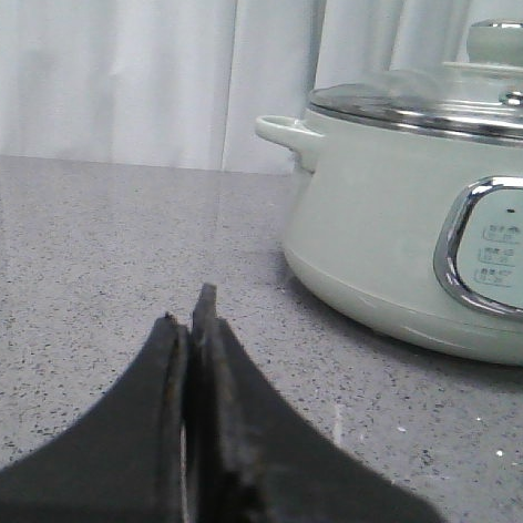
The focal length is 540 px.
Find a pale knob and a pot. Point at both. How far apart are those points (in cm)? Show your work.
Pale knob: at (506, 41), depth ≈ 34.2 cm
Pot: at (418, 236), depth ≈ 29.5 cm
Gap across the image ≈ 14.2 cm
Depth gap = 34.2 - 29.5 = 4.7 cm
Distance = sqrt(gap across the image^2 + depth gap^2) = sqrt(14.2^2 + 4.7^2) = 15.0 cm
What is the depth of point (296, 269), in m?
0.38
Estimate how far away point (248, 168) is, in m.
0.79
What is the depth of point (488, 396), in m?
0.29
